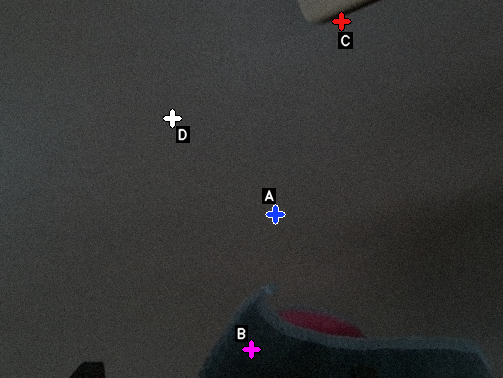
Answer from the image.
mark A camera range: 13.2 inches
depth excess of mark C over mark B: 4.9 inches
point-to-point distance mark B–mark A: 7.2 inches
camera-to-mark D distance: 13.4 inches
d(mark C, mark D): 5.3 inches
